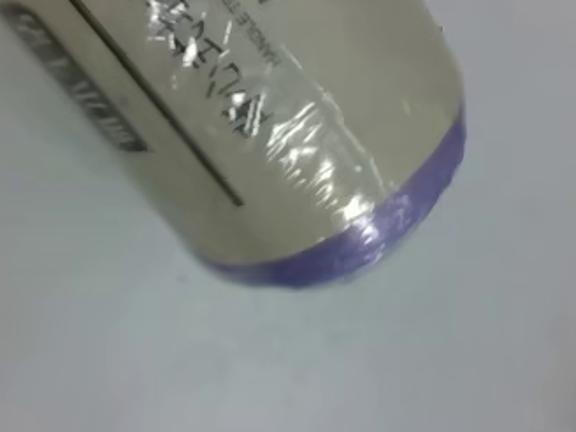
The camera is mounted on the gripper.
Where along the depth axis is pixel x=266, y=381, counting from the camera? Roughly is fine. 0.27 metres
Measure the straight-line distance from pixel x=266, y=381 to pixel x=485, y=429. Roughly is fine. 0.07 metres
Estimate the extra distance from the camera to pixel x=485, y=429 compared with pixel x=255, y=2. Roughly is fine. 0.14 metres
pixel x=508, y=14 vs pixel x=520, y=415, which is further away pixel x=520, y=415
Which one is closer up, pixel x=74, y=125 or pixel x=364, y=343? pixel x=74, y=125
